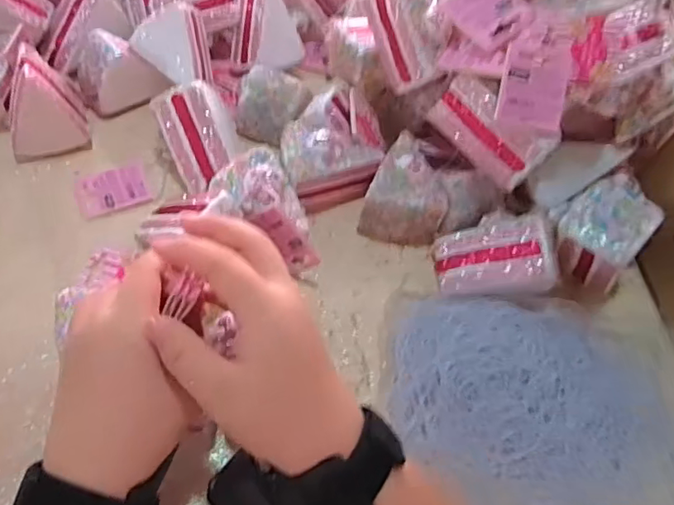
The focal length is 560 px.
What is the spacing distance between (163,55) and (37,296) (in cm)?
24.4

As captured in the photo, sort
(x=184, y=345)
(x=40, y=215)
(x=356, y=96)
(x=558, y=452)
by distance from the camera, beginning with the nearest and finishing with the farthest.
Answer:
(x=184, y=345)
(x=558, y=452)
(x=40, y=215)
(x=356, y=96)

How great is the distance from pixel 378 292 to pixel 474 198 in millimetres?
113

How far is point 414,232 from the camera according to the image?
479 mm

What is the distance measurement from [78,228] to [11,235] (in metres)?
0.051

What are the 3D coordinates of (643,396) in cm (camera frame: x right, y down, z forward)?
(22.5, 10.4, 44.4)

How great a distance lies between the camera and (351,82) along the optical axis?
0.500m

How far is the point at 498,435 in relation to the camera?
40.2 centimetres

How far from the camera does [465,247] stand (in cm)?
46.1

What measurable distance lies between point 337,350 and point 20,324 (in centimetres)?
23.3

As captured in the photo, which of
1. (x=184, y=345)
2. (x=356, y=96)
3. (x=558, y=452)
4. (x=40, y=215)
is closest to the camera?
(x=184, y=345)

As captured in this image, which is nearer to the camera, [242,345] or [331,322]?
[242,345]

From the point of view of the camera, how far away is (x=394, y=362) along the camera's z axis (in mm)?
419

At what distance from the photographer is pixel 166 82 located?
0.506 m

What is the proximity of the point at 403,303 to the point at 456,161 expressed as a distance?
0.130 metres

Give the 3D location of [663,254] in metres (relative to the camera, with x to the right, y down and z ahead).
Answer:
(0.264, -0.001, 0.480)

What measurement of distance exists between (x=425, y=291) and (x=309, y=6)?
0.344 metres

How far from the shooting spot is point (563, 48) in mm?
399

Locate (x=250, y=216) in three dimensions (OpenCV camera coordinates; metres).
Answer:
(-0.068, -0.029, 0.428)

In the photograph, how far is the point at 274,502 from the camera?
0.300m

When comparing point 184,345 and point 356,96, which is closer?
point 184,345

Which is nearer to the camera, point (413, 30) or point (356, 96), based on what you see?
point (413, 30)

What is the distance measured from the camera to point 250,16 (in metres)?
0.529
